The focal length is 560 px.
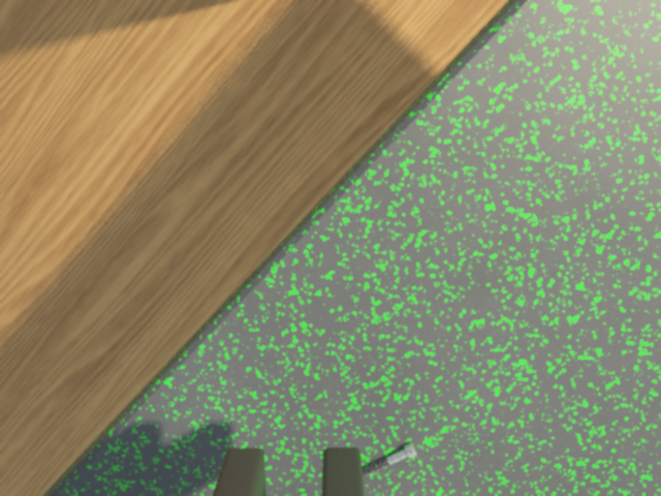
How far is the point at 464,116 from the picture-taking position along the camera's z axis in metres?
0.17

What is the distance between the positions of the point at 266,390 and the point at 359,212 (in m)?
0.07

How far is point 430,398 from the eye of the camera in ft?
0.65

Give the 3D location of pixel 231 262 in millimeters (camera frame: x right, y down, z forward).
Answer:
(-176, 27, 1006)

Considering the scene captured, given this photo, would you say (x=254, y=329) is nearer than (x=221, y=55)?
Yes

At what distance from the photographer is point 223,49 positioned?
3.010 feet

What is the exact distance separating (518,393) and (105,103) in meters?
0.92

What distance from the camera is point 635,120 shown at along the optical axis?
0.17 meters

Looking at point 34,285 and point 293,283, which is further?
point 34,285

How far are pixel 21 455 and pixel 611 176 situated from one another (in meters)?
1.25

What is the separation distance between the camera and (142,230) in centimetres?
99.7

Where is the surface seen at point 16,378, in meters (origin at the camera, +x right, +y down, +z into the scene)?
(-0.602, 0.250, 1.076)

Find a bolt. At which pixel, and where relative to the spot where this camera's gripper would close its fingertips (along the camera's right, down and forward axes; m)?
[390,460], offset (0.031, 0.017, 0.059)

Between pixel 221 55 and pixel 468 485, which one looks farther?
pixel 221 55

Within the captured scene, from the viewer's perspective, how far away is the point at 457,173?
17.8cm

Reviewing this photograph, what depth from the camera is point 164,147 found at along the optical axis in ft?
3.15

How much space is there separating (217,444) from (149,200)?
83.9 cm

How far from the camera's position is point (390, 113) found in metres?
0.93
